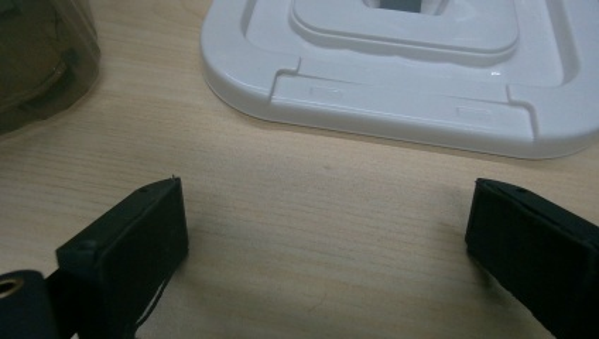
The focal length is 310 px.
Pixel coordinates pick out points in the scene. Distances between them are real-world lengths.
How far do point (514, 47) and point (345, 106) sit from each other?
7.8cm

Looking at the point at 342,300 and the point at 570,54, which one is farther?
the point at 570,54

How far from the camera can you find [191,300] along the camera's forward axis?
0.090m

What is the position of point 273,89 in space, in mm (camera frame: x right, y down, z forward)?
(-9, -29, 113)

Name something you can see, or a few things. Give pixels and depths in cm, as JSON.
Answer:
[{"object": "box", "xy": [38, 60], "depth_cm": 12.1}, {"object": "white lid", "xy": [394, 64], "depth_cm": 12.6}]

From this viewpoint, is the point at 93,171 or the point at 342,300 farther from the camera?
the point at 93,171

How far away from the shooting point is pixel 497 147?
108 mm

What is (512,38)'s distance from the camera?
0.125 meters

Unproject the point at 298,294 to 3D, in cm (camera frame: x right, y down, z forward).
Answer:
(0.0, 3.7, 9.1)

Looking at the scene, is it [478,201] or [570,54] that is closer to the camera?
[478,201]

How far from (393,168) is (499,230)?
42 millimetres

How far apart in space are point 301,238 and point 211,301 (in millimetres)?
33

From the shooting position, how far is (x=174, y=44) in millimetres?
141

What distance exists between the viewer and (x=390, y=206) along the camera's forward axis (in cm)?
10.4

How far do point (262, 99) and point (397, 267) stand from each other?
0.239 feet

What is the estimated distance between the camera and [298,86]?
0.114 metres

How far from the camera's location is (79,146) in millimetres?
116

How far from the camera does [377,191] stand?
107mm
